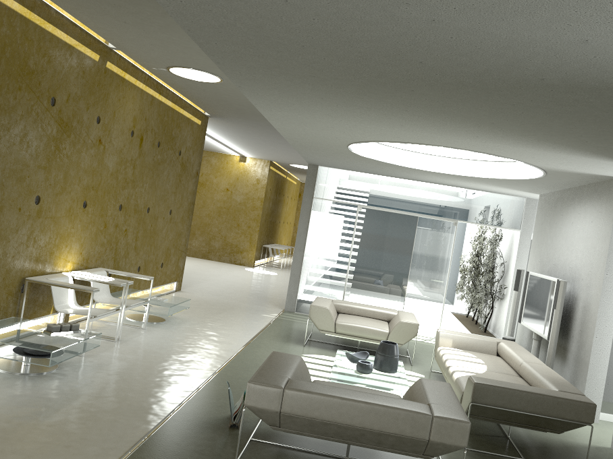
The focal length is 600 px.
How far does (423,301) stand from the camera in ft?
34.7

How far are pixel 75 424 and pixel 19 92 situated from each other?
3.05m

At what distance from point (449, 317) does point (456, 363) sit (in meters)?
6.96

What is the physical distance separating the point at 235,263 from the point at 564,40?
629 inches

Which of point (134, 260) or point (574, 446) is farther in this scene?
point (134, 260)

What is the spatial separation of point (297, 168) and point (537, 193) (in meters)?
10.9

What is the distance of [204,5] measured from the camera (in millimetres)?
3107

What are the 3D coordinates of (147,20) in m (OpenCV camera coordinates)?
(-1.49, -1.97, 5.66)

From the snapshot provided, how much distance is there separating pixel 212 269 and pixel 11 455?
12286mm

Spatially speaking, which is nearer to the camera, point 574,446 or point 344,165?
point 574,446

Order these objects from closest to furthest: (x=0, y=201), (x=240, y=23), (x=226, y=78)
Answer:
(x=240, y=23) < (x=0, y=201) < (x=226, y=78)

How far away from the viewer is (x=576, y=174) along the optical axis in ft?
22.2

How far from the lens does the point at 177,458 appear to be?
156 inches

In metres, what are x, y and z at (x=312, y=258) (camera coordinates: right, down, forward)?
(0.12, 0.52, 10.81)

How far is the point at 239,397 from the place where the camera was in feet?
17.9

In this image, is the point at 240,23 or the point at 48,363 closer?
the point at 240,23

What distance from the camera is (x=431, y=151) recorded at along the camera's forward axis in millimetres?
8746

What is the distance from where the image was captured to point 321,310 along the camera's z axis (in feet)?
26.4

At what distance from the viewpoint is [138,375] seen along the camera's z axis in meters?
5.64

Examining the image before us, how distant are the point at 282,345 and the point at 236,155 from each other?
11.1m

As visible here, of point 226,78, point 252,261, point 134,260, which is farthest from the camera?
point 252,261

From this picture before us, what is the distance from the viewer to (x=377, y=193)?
10.7 m

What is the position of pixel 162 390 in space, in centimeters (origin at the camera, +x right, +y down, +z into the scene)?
(-127, 142, 530)
